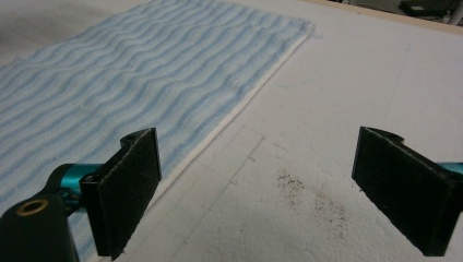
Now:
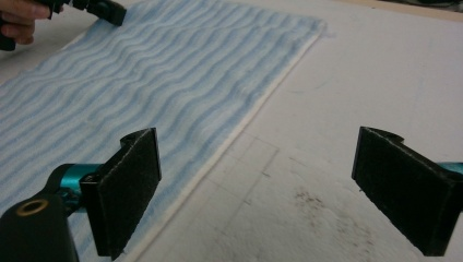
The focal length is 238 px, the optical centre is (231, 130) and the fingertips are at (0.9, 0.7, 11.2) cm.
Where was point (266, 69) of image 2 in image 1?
[257, 65]
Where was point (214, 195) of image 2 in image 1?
[203, 176]
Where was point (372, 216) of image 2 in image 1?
[347, 196]
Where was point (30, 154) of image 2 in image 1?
[24, 135]
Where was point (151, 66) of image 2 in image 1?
[146, 59]
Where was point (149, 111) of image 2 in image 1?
[143, 99]
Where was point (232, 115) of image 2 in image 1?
[223, 104]
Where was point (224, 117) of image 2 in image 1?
[216, 106]
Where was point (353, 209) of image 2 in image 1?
[330, 189]
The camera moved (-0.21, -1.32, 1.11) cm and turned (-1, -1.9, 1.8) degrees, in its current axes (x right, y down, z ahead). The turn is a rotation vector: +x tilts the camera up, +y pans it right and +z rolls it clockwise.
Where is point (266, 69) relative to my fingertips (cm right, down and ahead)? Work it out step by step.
Same point in image 1: (257, 65)
Lens distortion: small
Corrected for the turn = (257, 65) rotated by (1, 1.9, -1.8) degrees = (263, 59)
Parallax in y = 59 - 69 = -10 px
Pixels from centre = 59 - 130 = -71 px
Depth = (focal length * move down - pixels from centre * move ahead) / parallax = (238 * (-1.32) - (-71) * 1.11) / (-10) = (-314.16 - (-78.81)) / (-10) = -235.35 / (-10) = 23.5 cm
Right of the camera = (x - centre x) * depth / focal length = (266 - 231) * 23.5 / 238 = 3.5 cm
Down from the camera = (y - centre y) * depth / focal length = (69 - 130) * 23.5 / 238 = -6.0 cm
From the fingertips = (right, down, depth) - fingertips = (3.5, -6.0, 23.5) - (0.9, 0.7, 11.2) = (2.6, -6.7, 12.3) cm
Is that point where the fingertips would close? no
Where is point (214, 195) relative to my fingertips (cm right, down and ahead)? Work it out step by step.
Same point in image 1: (203, 176)
Lens distortion: small
Corrected for the turn = (203, 176) rotated by (1, 1.9, -1.8) degrees = (212, 172)
Parallax in y = 172 - 195 = -23 px
Pixels from centre = 172 - 130 = 42 px
Depth = (focal length * move down - pixels from centre * move ahead) / parallax = (238 * (-1.32) - 42 * 1.11) / (-23) = (-314.16 - 46.62) / (-23) = -360.78 / (-23) = 15.7 cm
Right of the camera = (x - centre x) * depth / focal length = (214 - 231) * 15.7 / 238 = -1.1 cm
Down from the camera = (y - centre y) * depth / focal length = (195 - 130) * 15.7 / 238 = 4.3 cm
From the fingertips = (right, down, depth) - fingertips = (-1.1, 4.3, 15.7) - (0.9, 0.7, 11.2) = (-2.0, 3.6, 4.5) cm
Is that point where the fingertips would close? no
